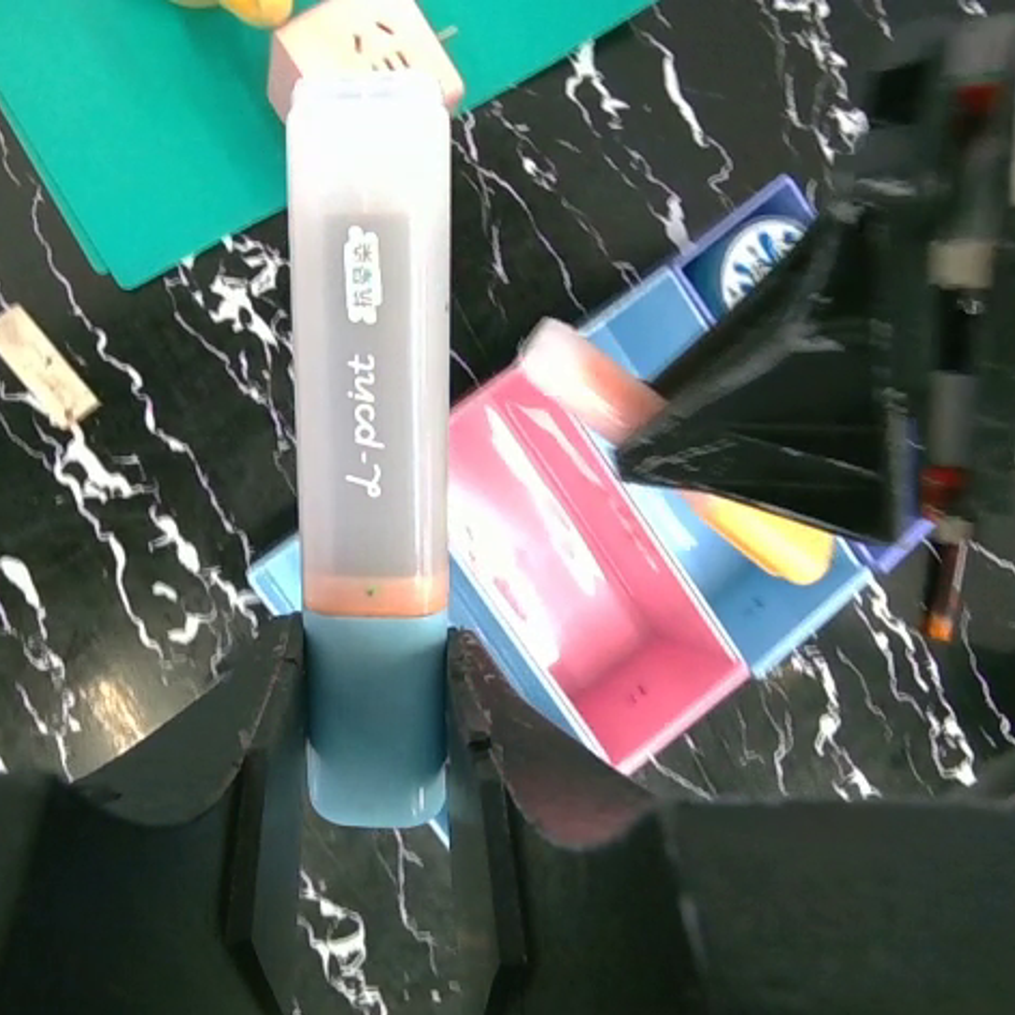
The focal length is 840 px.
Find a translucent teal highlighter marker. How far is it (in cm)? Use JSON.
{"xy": [368, 134], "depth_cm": 11.4}
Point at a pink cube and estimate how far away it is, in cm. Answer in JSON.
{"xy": [338, 33], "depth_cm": 34.1}
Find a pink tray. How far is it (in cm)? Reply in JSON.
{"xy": [607, 622], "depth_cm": 42.9}
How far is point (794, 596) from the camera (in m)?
0.393
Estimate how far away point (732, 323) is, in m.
0.236
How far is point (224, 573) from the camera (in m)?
0.397
